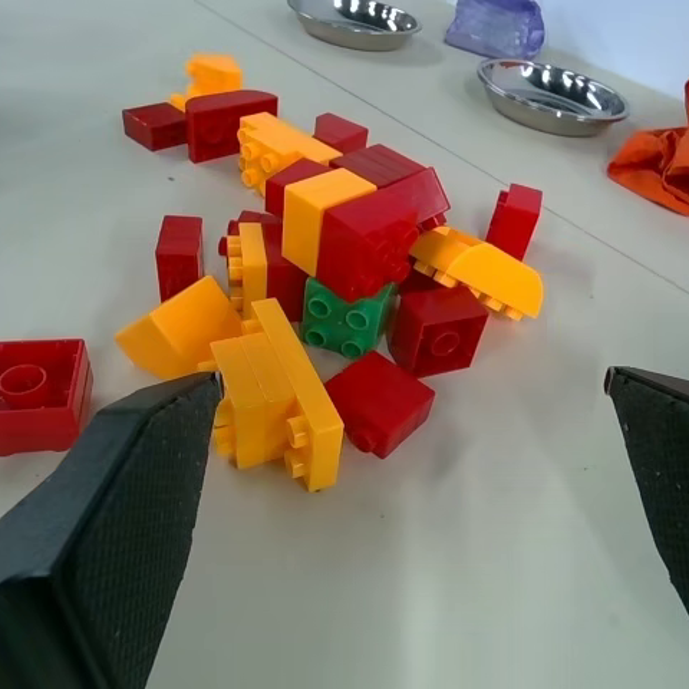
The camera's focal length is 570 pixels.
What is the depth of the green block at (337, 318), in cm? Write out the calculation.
Real size ~ 3.2 cm
Endpoints: (303, 316), (384, 323)
Apparent size = sqrt((384 - 303)**2 + (323 - 316)**2) = 81 px
Depth = focal length * real size / apparent size = 570 * 3.2 / 81 = 22.5 cm
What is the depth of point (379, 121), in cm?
42.7
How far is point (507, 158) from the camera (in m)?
0.420
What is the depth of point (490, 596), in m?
0.167
